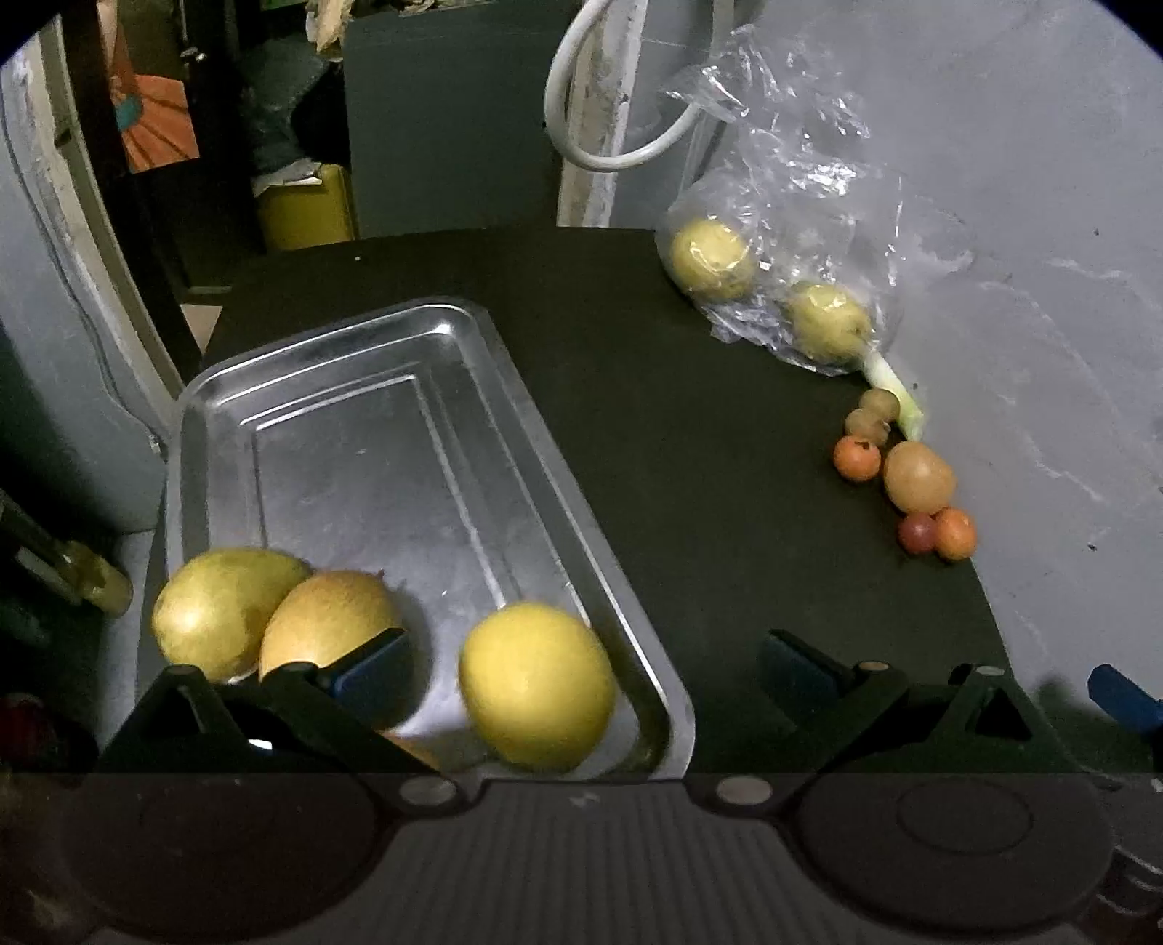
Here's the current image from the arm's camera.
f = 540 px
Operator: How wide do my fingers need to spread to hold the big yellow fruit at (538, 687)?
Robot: 5.8 cm.
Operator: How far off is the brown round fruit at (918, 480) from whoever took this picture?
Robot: 27.0 cm.
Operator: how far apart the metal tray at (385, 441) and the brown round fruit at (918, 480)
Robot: 29.8 cm.
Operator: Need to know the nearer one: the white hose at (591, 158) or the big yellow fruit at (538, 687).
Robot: The big yellow fruit.
